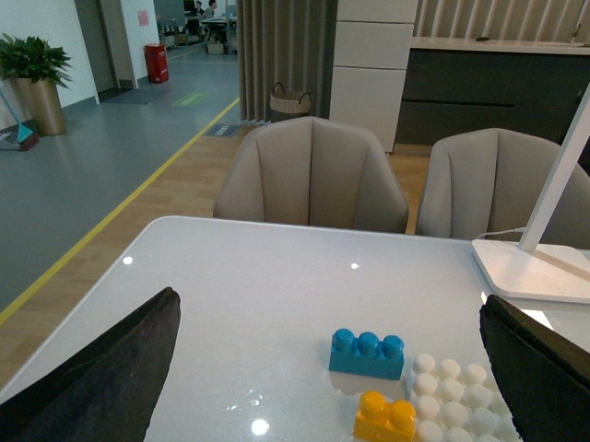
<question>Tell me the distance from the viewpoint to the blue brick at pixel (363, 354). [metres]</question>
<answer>0.475m.</answer>
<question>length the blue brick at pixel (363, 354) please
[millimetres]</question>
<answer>93mm.</answer>
